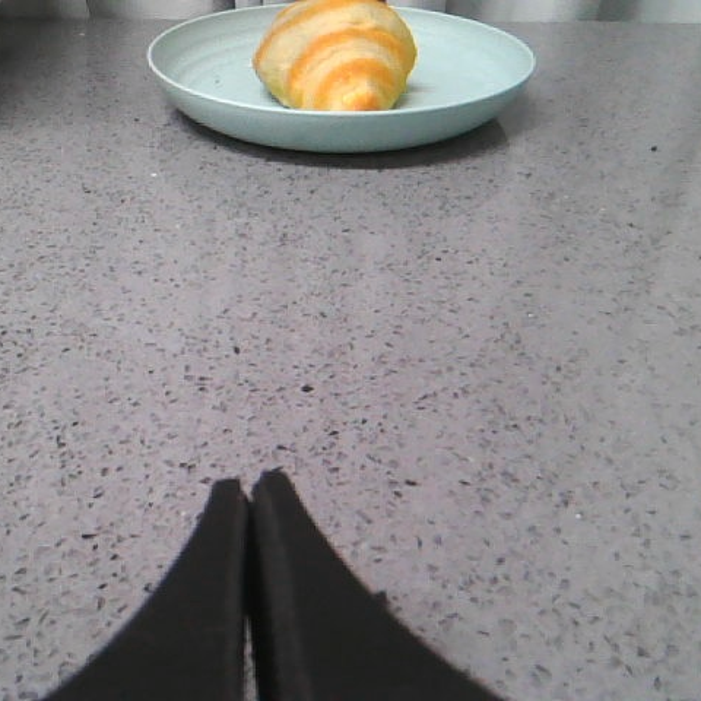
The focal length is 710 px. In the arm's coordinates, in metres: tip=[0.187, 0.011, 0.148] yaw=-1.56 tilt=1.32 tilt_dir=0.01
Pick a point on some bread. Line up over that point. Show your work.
Bread: at (330, 54)
Where the gripper would land: (264, 666)
Offset right in the picture ~ 0.042 m
Offset up in the picture ~ 0.286 m
Picture right, in the arm's axes = (cos(yaw), sin(yaw)) = (cos(-1.56), sin(-1.56)) = (0.011, -1.000)
Picture up, in the arm's axes = (-sin(yaw), cos(yaw)) = (1.000, 0.011)
Move = offset right * picture right + offset up * picture up = 0.042 * (0.011, -1.000) + 0.286 * (1.000, 0.011) = (0.286, -0.039) m
New position = tip + move = (0.187, 0.011) + (0.286, -0.039) = (0.473, -0.028) m
Length of the move = sqrt(0.286**2 + (-0.039)**2) = 0.289 m
Lined up to begin with (within 0.02 m)? 0.289 >= 0.02, so no
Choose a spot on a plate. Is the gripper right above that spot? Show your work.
Plate: at (473, 66)
Where the gripper would land: (264, 666)
Offset right in the picture ~ 0.132 m
Offset up in the picture ~ 0.345 m
Picture right, in the arm's axes = (cos(yaw), sin(yaw)) = (cos(-1.56), sin(-1.56)) = (0.011, -1.000)
Picture up, in the arm's axes = (-sin(yaw), cos(yaw)) = (1.000, 0.011)
Move = offset right * picture right + offset up * picture up = 0.132 * (0.011, -1.000) + 0.345 * (1.000, 0.011) = (0.346, -0.128) m
New position = tip + move = (0.187, 0.011) + (0.346, -0.128) = (0.533, -0.117) m
Length of the move = sqrt(0.346**2 + (-0.128)**2) = 0.369 m
Lined up (within 0.02 m)? 0.369 >= 0.02, so no
